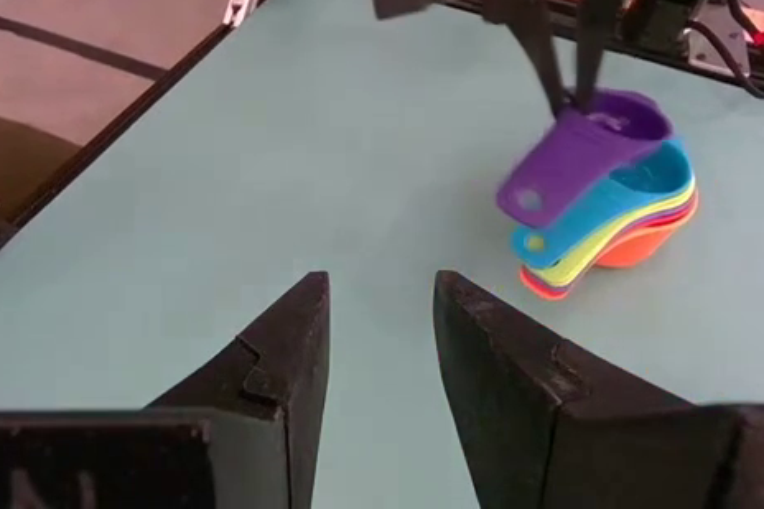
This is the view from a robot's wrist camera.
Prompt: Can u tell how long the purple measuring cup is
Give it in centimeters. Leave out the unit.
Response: 10.4

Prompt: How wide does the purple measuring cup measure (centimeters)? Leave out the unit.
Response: 3.7

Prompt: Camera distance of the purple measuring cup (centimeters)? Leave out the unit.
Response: 27.5

